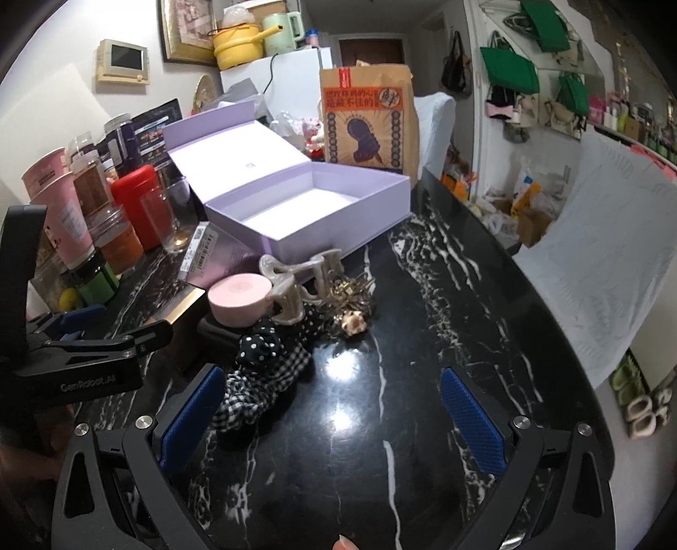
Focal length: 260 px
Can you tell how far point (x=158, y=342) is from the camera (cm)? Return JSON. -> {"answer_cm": 14.5}
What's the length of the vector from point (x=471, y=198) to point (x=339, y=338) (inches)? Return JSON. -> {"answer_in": 82.8}
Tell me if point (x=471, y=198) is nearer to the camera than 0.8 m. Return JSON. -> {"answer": false}
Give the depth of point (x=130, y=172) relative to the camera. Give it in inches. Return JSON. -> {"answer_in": 12.7}
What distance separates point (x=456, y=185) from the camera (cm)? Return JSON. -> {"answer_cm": 171.5}
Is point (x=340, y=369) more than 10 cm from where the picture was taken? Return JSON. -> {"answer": true}
